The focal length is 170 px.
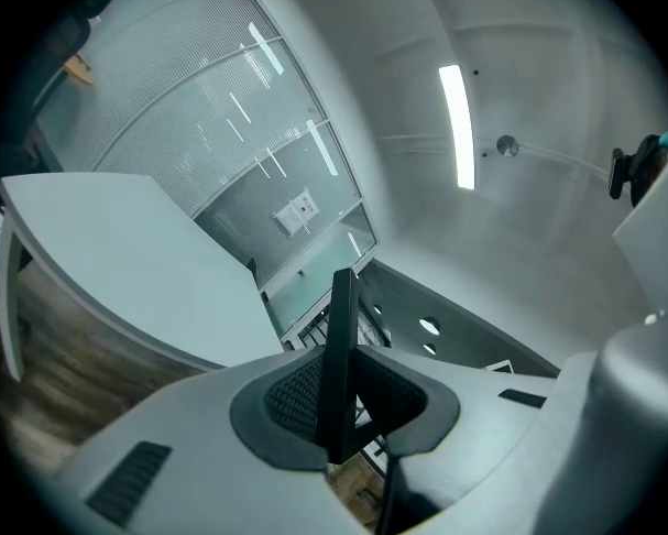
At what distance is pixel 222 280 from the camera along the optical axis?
0.77m

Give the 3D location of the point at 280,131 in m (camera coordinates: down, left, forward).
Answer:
(-1.391, 0.563, 1.393)

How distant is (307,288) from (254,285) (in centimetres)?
196.4

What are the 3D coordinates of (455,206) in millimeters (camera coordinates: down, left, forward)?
(-981, -1915, 2199)

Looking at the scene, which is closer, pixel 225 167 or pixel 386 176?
pixel 225 167

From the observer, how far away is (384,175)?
2.41m

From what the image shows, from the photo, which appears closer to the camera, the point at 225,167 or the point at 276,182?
the point at 225,167

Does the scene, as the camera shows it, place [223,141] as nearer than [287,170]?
Yes

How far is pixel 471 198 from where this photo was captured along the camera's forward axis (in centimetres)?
188.7

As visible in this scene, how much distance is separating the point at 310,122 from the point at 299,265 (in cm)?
250.4

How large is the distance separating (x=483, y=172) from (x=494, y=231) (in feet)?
3.10

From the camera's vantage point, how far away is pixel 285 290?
10.838 feet

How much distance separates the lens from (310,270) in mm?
3300

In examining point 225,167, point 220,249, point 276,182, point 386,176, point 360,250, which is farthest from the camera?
point 360,250

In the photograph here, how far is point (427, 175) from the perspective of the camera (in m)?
2.20

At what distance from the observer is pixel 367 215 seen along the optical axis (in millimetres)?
2552

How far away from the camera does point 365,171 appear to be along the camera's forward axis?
2.20 meters

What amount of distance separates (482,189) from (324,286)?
114.45 inches

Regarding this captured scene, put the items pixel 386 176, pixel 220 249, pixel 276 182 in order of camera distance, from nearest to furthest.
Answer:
pixel 220 249 < pixel 276 182 < pixel 386 176

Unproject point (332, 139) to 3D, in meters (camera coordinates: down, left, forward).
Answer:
(-1.554, 0.026, 1.729)

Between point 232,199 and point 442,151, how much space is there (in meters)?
2.61

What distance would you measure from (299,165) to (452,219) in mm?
2521

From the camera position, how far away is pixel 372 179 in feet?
7.67
